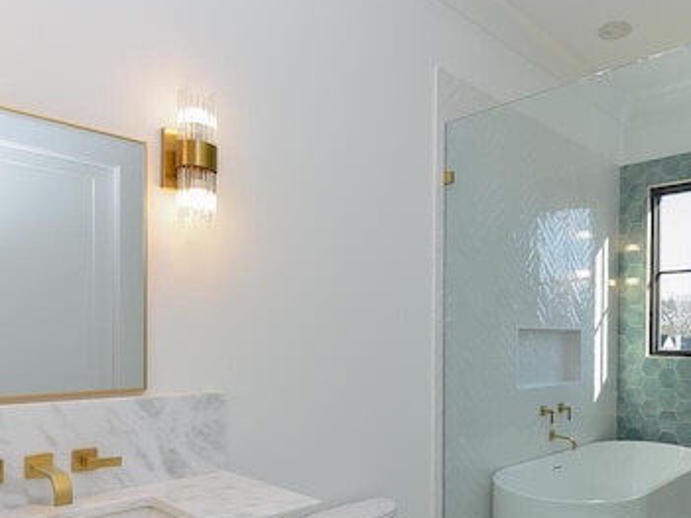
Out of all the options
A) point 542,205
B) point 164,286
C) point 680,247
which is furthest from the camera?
point 542,205

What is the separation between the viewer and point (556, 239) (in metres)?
2.66

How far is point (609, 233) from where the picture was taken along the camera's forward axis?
2497mm

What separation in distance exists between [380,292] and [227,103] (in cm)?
82

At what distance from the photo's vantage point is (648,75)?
7.36ft

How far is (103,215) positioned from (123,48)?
447mm

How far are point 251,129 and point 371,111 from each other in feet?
1.75

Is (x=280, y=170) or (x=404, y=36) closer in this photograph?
(x=280, y=170)

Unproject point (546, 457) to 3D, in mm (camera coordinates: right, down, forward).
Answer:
(924, 913, 2510)

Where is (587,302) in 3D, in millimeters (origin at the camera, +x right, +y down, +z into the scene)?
(1100, 191, 2522)

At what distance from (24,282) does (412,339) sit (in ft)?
4.28

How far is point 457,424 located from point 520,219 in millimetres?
981

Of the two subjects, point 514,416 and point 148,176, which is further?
point 514,416

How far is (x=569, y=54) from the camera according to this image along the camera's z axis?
3.23 m

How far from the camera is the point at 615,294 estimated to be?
7.97 feet

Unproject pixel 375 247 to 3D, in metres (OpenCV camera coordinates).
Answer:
(0.13, -0.04, 2.26)

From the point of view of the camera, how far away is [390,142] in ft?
7.73

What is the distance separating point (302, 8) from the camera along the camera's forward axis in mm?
2139

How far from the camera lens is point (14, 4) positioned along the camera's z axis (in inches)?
64.0

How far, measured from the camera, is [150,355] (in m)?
1.70

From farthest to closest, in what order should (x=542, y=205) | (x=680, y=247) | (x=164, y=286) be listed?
1. (x=542, y=205)
2. (x=680, y=247)
3. (x=164, y=286)

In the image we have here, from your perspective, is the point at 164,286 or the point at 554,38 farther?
the point at 554,38

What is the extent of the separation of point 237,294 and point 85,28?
0.76 m
